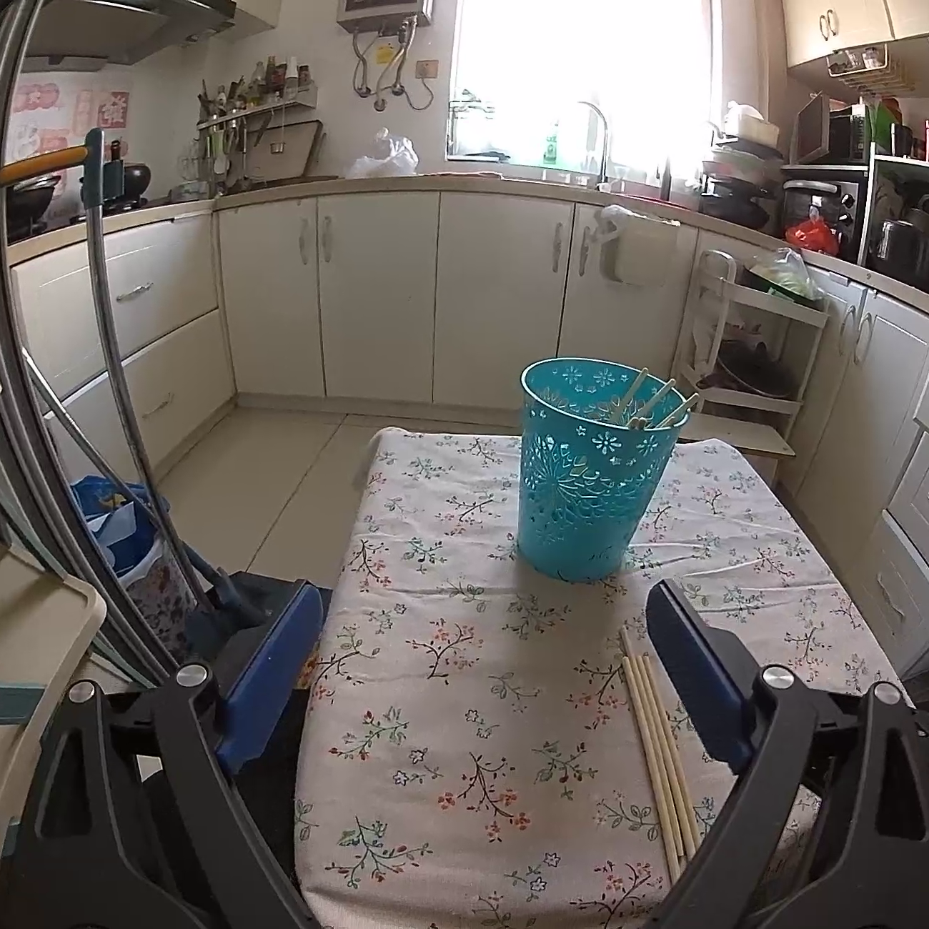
Seen from the camera, the teal cut-out basket lies at a depth of 12 inches.
The span of the teal cut-out basket from edge to edge is 4 inches.
